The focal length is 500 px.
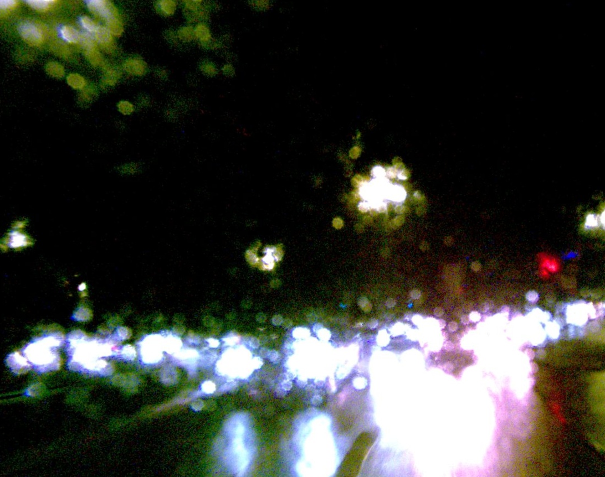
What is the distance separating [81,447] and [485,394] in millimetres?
6510

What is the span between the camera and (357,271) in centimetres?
6049

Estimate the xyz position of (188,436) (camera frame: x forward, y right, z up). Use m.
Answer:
(7.66, -1.63, -2.86)

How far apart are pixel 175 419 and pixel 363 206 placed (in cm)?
7377

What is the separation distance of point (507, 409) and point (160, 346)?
27.3 metres

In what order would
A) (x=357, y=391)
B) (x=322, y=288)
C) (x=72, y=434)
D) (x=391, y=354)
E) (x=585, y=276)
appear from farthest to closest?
(x=322, y=288) > (x=585, y=276) > (x=391, y=354) > (x=357, y=391) > (x=72, y=434)

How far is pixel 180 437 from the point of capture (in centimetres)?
768

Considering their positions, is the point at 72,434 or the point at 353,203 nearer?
the point at 72,434

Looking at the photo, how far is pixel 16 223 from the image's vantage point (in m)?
10.3

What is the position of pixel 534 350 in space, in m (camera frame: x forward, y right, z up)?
(15.94, 7.86, -3.73)

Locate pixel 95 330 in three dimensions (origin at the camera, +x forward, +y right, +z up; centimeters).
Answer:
(7019, -2468, -1171)

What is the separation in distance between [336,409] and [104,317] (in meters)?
80.7

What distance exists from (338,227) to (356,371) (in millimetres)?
67105

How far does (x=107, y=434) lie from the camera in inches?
314

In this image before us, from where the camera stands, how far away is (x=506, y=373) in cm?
1171

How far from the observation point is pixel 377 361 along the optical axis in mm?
16999

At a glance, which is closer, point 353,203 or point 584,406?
point 584,406

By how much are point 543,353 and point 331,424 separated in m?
9.96

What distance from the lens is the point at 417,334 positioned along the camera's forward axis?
21.7 meters

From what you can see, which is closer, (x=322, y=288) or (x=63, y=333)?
(x=322, y=288)

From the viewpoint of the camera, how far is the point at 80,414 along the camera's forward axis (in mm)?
9431

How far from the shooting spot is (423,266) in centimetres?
6536

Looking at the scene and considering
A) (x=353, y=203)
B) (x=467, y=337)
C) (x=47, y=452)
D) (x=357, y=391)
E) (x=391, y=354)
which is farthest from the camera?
(x=353, y=203)
